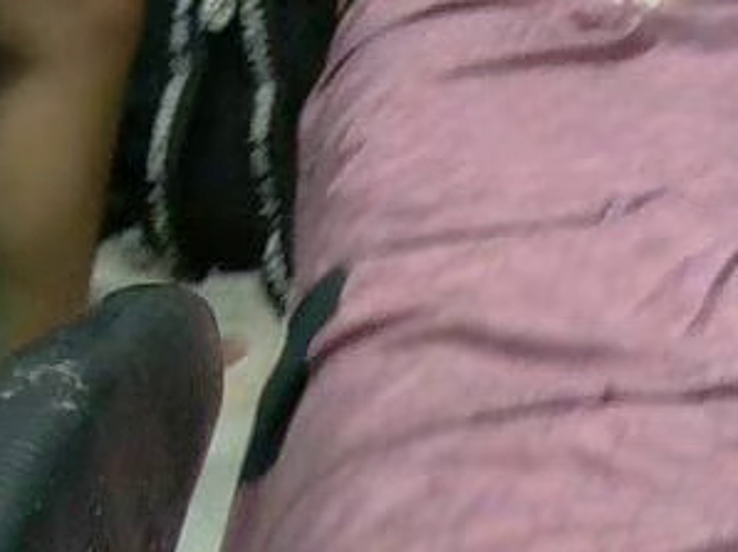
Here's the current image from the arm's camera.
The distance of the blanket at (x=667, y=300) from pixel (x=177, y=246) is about 85 cm.
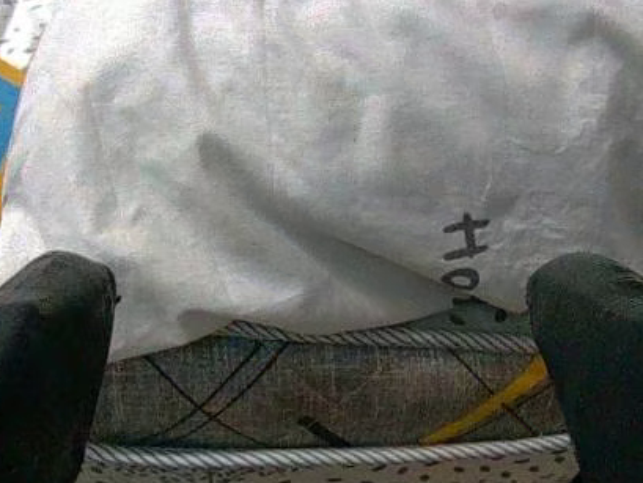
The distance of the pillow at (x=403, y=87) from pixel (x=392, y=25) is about 2 cm.
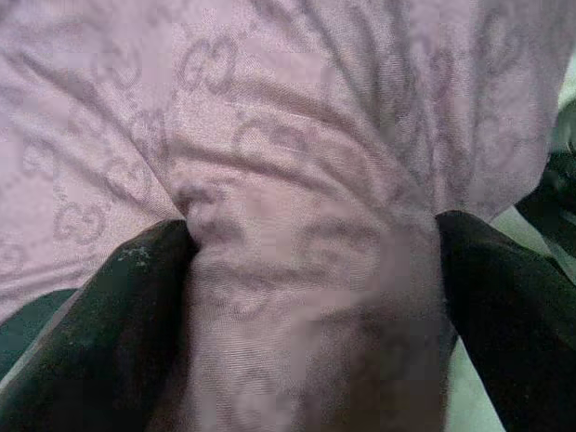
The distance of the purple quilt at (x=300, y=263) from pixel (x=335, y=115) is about 3 cm.
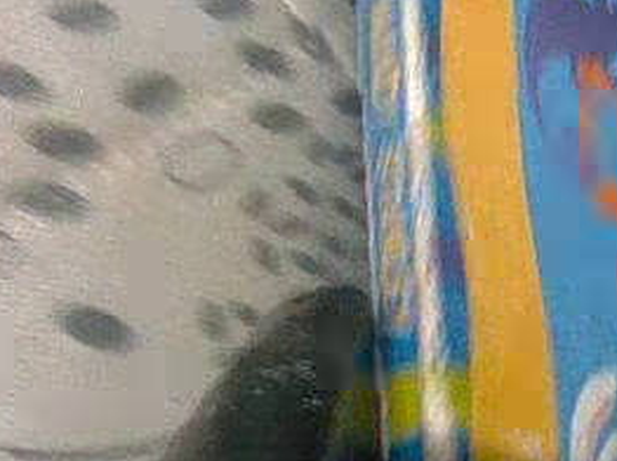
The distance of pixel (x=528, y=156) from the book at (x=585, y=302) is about 2 cm.
